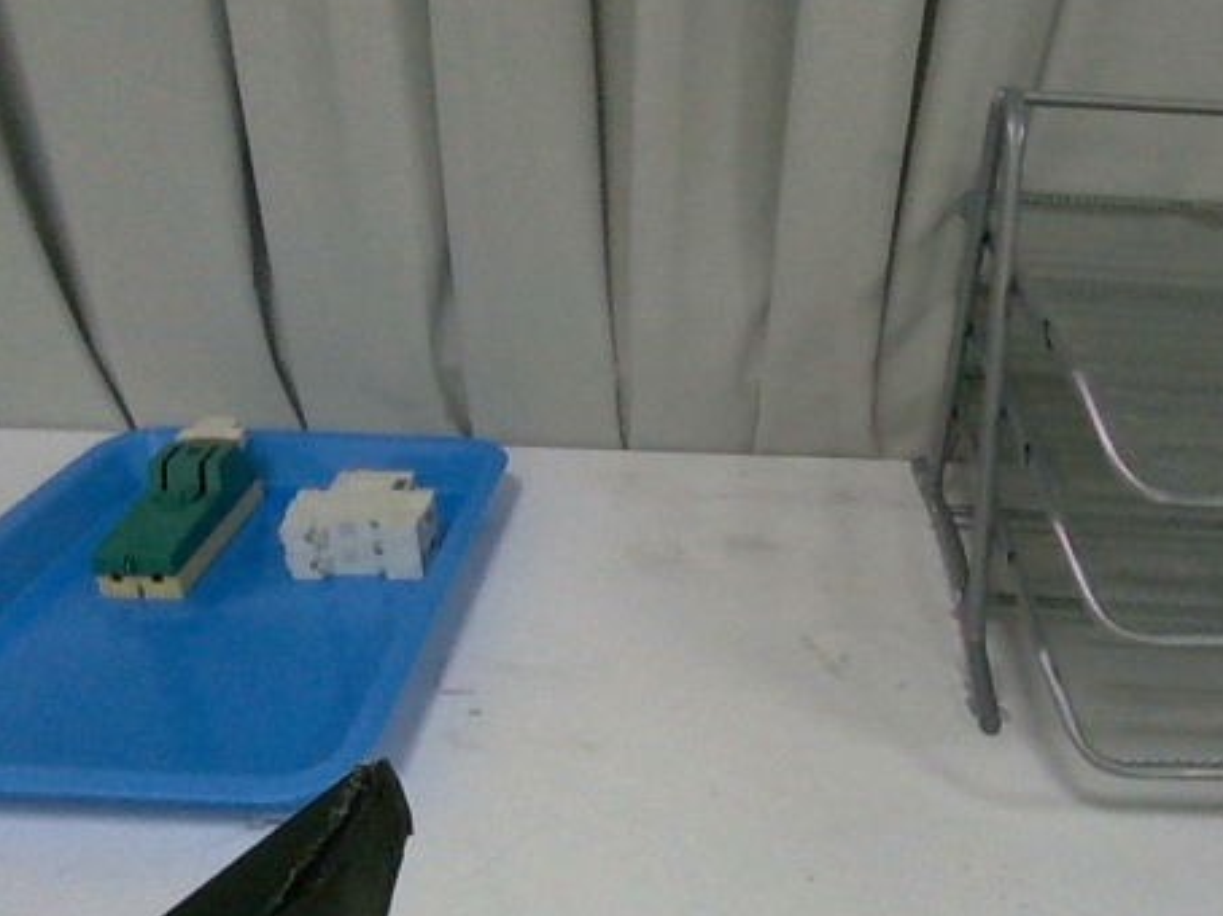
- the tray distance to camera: 513 millimeters
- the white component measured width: 85 millimeters
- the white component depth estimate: 593 millimeters
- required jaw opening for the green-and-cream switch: 58 millimeters
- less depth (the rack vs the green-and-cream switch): The rack
